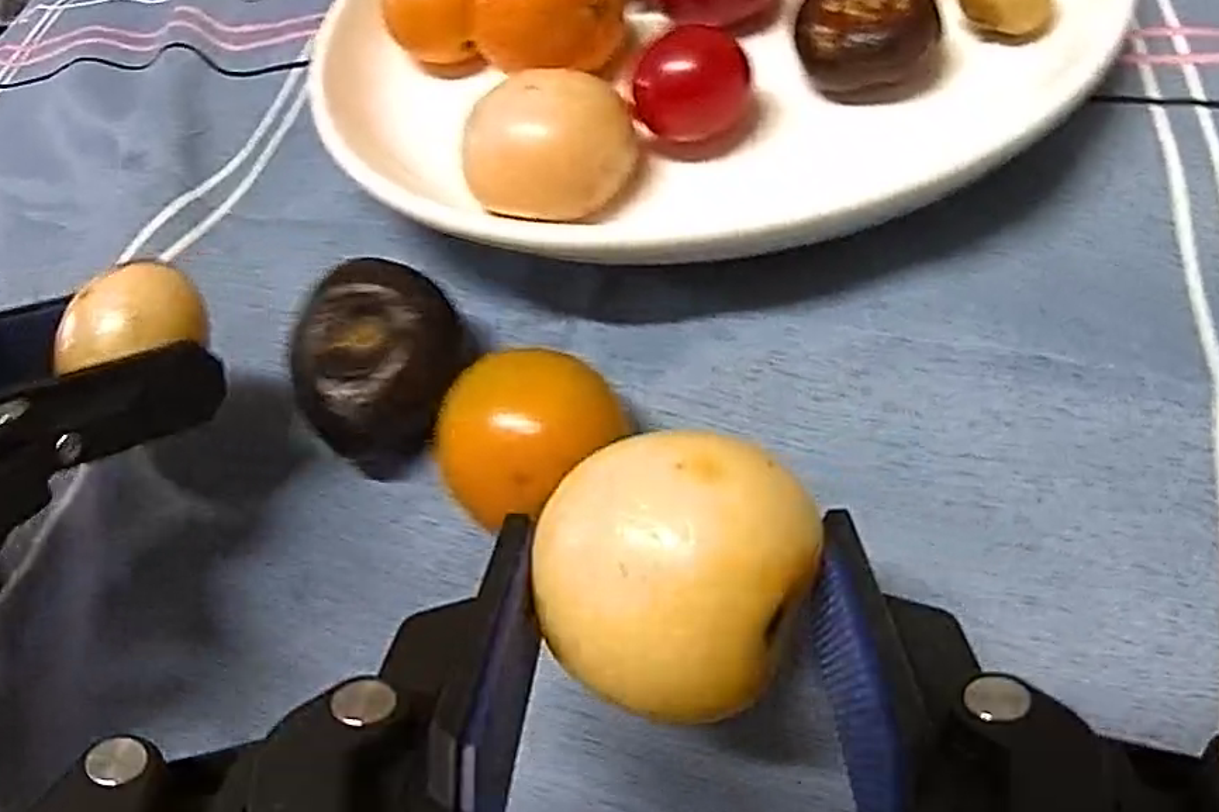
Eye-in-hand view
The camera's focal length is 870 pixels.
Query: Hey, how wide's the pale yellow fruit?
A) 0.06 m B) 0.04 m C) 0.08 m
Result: B
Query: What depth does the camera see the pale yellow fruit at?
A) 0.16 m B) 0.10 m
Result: B
